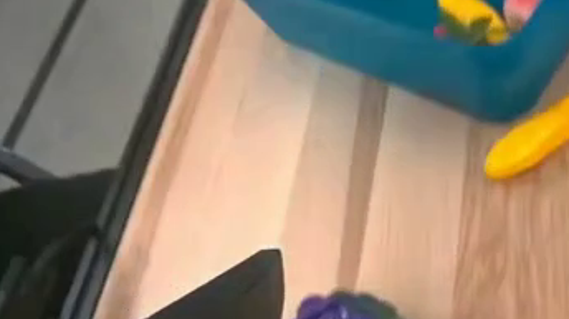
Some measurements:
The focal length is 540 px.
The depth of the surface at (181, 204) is 304 millimetres.
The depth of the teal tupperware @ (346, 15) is 223 millimetres.
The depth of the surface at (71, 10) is 2170 millimetres.
